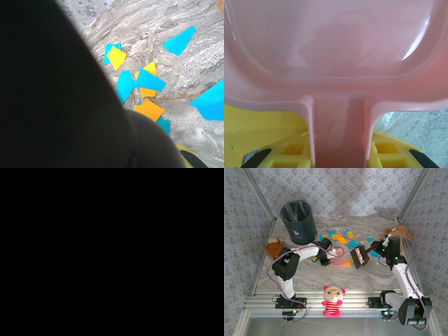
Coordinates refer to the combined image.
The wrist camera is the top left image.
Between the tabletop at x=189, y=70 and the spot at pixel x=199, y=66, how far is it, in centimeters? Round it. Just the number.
2
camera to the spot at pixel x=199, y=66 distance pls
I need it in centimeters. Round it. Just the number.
24
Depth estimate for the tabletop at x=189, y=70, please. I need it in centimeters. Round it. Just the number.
25
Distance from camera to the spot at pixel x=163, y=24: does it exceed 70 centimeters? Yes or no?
no
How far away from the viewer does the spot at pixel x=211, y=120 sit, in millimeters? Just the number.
210
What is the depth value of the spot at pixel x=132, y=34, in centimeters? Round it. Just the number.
37
